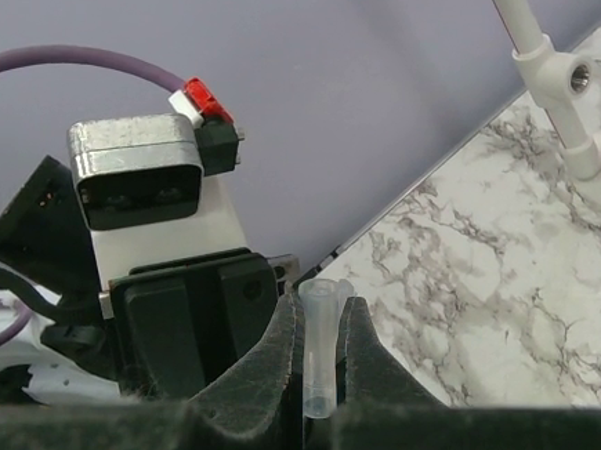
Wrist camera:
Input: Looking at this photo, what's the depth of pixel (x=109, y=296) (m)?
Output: 0.205 metres.
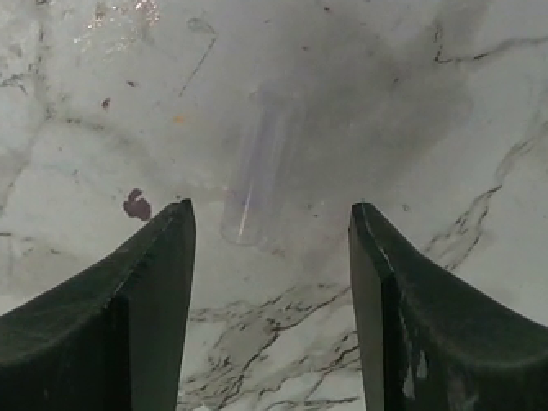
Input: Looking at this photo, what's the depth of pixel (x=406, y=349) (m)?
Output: 0.078 metres.
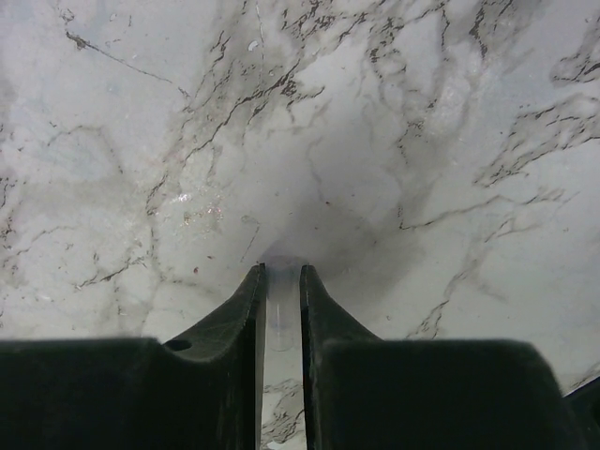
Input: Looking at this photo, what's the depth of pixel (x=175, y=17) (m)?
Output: 0.119 metres.
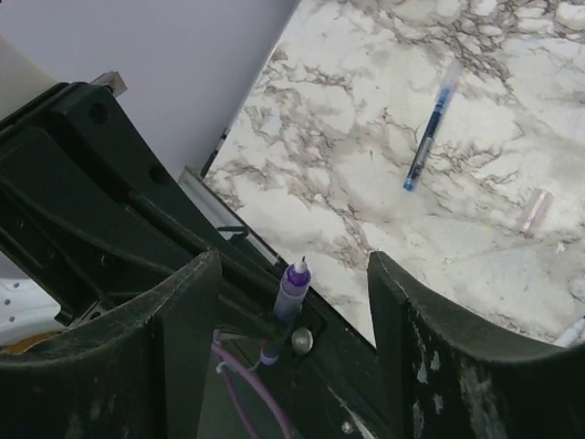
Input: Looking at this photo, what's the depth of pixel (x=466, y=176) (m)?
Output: 0.413 metres.
